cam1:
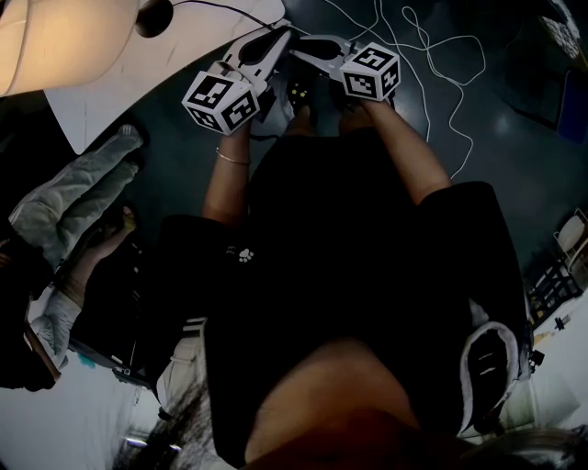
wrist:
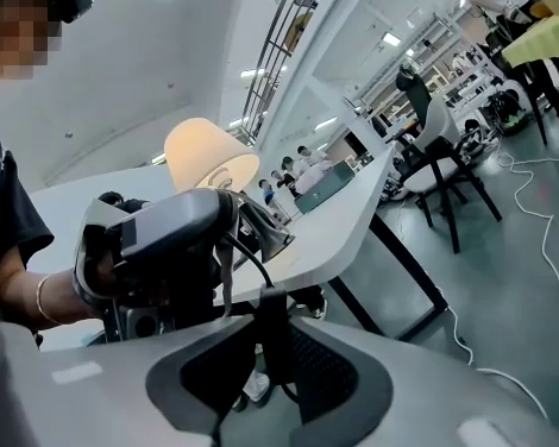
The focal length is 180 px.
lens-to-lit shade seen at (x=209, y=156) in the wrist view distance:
0.31 meters
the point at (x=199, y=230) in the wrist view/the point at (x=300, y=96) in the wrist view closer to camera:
The point at (x=199, y=230) in the wrist view
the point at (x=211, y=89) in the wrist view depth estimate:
4.33 meters
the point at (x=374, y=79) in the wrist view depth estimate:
2.20 meters
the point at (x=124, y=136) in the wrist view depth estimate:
3.99 meters
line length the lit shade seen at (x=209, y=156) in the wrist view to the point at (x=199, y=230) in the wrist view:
0.27 meters
